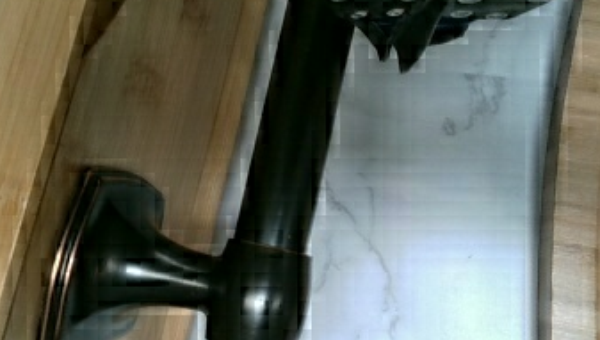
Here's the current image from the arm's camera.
The surface at (x=568, y=100) to the surface at (x=588, y=187), how far?
34mm.

The surface at (x=579, y=230) to the surface at (x=362, y=219), how far?
78mm.

The surface at (x=410, y=251) to the surface at (x=433, y=97), how far?
64mm.

Could you check if the surface at (x=410, y=251) is closer to the camera than 400mm?
Yep.

Estimate how far from the lens the surface at (x=568, y=100) is.
212mm.

How far off is the surface at (x=588, y=187) from whoever took this picture?
205mm.

What's the depth of the surface at (x=579, y=230) in this frame?
203mm.

Please tell me the depth of the surface at (x=433, y=97) as seen from the camera.
228mm.

